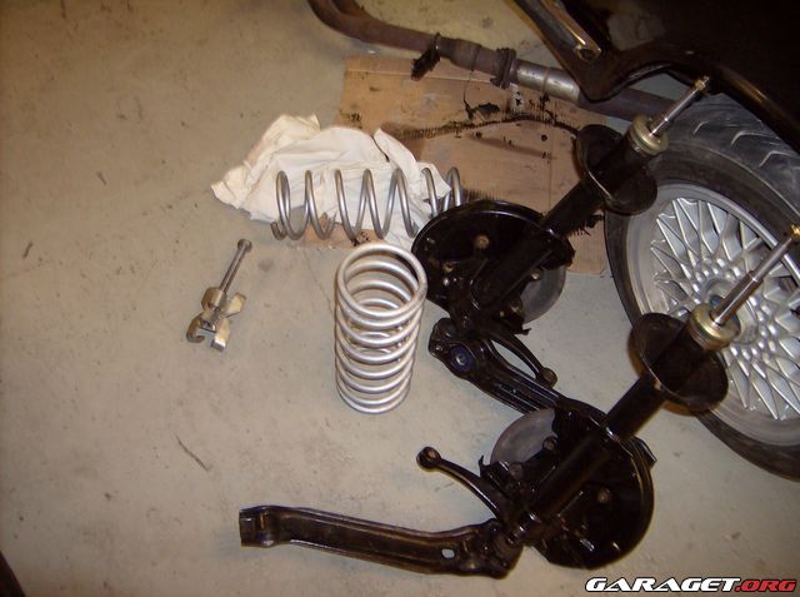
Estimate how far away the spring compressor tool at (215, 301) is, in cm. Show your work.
Opposite edges: (245, 238), (201, 342)
Real size across the view ≈ 22.8 cm
Size in the image = √((245 − 201)² + (342 − 238)²) = 113 px
Focal length ≈ 830 px
Distance from the camera = focal length × real size ÷ size in the image = 830 × 22.8 ÷ 113 = 167.5 cm
